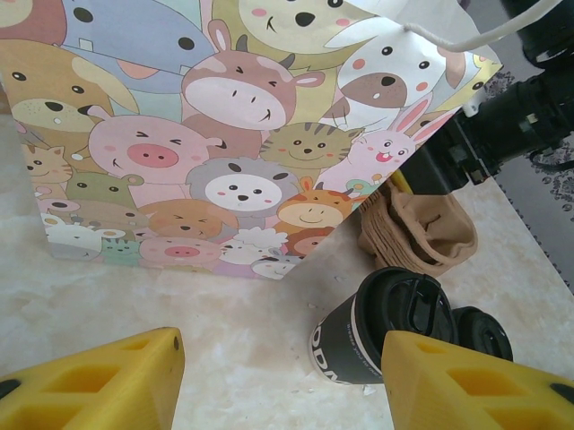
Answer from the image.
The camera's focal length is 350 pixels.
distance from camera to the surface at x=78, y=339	0.27m
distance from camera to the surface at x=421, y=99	0.17m
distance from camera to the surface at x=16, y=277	0.28m
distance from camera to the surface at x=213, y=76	0.15m
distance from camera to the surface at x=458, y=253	0.37m
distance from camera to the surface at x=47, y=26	0.13m
